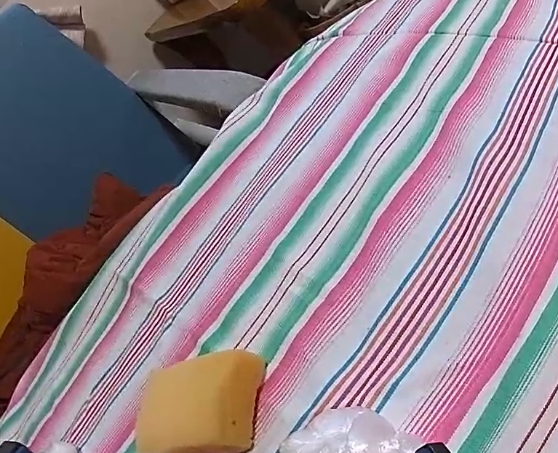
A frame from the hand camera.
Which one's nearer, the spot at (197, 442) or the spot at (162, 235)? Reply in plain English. The nearer one is the spot at (197, 442).
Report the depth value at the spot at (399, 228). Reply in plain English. Around 256mm.
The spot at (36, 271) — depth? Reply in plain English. 443mm, roughly.
